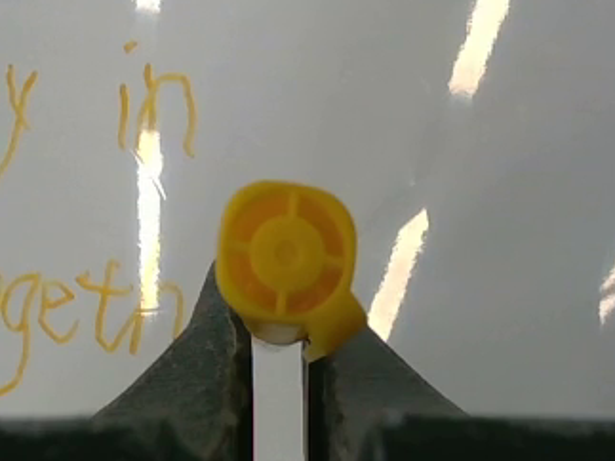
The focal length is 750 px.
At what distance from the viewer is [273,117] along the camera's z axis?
0.262 m

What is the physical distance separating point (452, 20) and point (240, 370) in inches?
6.59

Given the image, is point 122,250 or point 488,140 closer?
point 488,140

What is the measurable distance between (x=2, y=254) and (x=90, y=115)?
74 millimetres

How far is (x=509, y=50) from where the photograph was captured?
23.2 centimetres

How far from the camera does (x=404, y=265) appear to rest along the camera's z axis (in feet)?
0.833

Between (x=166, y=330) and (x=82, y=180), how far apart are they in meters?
0.068

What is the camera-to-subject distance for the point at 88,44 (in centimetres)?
28.1

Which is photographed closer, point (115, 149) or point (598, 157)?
point (598, 157)

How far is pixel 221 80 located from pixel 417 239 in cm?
9.0

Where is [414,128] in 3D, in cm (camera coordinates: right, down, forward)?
(3.5, -3.4, 24.5)

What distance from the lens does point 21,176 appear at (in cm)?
30.1

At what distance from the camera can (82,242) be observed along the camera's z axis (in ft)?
0.975

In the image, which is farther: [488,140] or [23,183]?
[23,183]

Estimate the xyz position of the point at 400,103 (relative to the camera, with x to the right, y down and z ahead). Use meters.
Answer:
(0.031, -0.042, 0.246)

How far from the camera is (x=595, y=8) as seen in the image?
8.68 inches

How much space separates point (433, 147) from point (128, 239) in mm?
124

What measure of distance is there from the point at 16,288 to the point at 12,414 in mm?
56

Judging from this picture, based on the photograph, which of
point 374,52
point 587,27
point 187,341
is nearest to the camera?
point 187,341

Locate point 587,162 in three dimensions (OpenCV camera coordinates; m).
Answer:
(0.086, -0.021, 0.228)

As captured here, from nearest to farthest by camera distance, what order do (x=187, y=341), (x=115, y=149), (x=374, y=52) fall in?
(x=187, y=341) < (x=374, y=52) < (x=115, y=149)

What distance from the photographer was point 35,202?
0.302 meters

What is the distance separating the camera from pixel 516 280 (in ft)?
0.785
